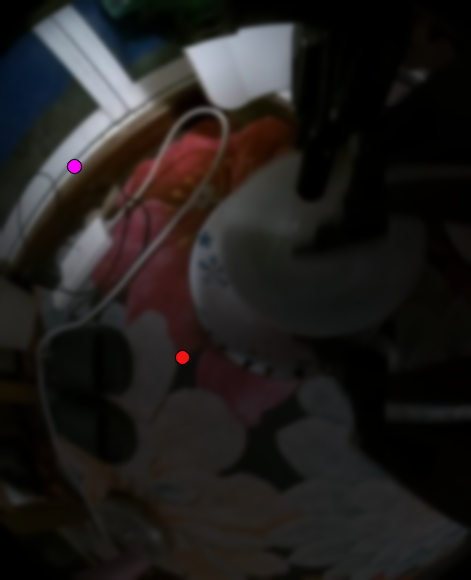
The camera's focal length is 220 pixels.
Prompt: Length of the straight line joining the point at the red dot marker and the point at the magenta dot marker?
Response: approx. 0.473 metres

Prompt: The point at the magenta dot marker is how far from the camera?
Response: approx. 0.330 metres

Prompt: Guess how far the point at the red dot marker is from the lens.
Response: approx. 0.239 metres

